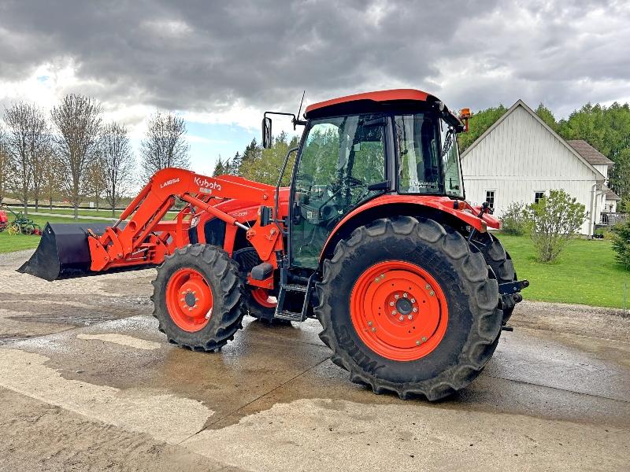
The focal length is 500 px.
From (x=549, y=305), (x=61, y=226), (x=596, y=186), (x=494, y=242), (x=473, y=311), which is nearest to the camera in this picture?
(x=473, y=311)

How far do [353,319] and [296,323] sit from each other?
286 cm

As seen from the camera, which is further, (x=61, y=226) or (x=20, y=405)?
(x=61, y=226)

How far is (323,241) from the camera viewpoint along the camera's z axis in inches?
203

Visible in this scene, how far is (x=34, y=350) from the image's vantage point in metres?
5.50

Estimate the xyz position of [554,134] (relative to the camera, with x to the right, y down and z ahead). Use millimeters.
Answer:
(13759, -5871, 28625)

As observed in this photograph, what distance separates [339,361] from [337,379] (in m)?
0.46

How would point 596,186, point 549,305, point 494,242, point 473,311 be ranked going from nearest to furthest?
point 473,311 → point 494,242 → point 549,305 → point 596,186

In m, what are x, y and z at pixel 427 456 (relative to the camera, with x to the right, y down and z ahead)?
(0.75, 1.48, 3.33)

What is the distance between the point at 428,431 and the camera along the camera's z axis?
3701mm

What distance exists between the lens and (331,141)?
16.7 feet

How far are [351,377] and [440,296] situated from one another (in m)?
1.08

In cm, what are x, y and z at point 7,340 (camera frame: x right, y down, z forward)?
(-366, 124, 592)

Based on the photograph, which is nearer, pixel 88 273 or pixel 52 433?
pixel 52 433

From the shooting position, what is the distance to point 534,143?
2906 centimetres

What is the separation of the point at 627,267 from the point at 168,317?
13.9m

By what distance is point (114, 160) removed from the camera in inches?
1296

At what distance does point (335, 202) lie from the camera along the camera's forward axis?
5.08 meters

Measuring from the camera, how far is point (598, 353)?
6.01 m

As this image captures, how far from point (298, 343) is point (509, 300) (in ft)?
8.28

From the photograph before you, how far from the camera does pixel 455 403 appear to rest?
427 cm

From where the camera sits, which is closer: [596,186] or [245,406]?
[245,406]

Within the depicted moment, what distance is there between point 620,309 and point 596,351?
3.14 metres
